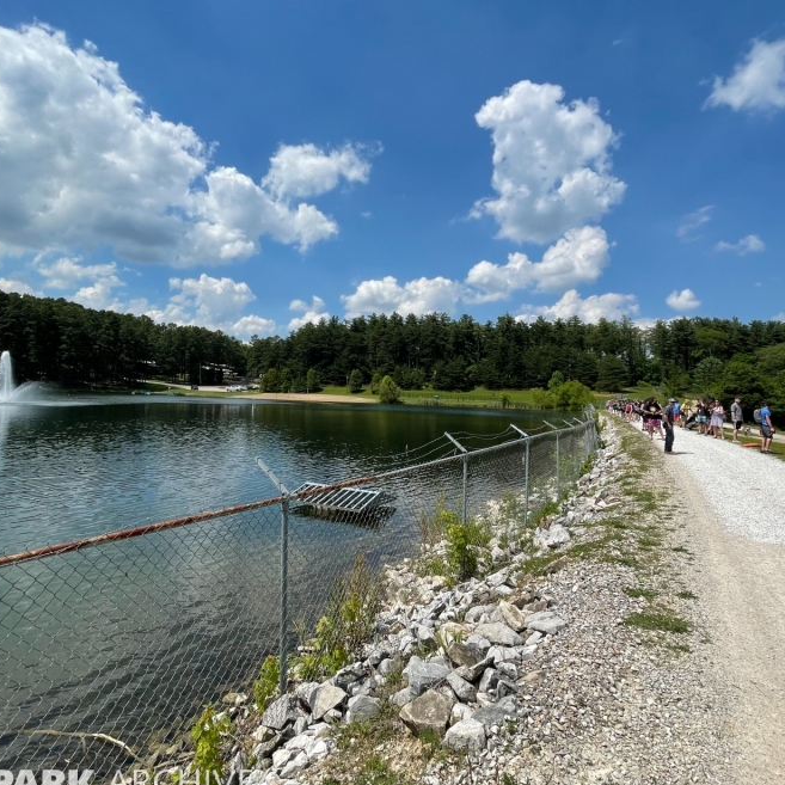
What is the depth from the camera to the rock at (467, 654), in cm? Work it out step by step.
Edge pixels: (446, 654), (483, 654)
Real span across the line of sight ≈ 36.1 cm
Span in pixels = 483 - 446 = 37 px
Focal length ≈ 520 px
Depth = focal length · real span / span in pixels = 520 · 36.1 / 37 = 507.4 cm
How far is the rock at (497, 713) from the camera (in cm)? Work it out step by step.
Edge pixels: (473, 719), (514, 702)
Real span across the line of sight ≈ 33.6 cm
Span in pixels = √((514 - 473)² + (719 - 702)²) = 44 px
Depth = focal length · real span / span in pixels = 520 · 33.6 / 44 = 397.1 cm
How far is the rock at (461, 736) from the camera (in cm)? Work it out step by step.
Edge pixels: (442, 740), (486, 740)
Real span across the line of sight ≈ 31.3 cm
Span in pixels = 486 - 442 = 44 px
Depth = focal length · real span / span in pixels = 520 · 31.3 / 44 = 369.9 cm
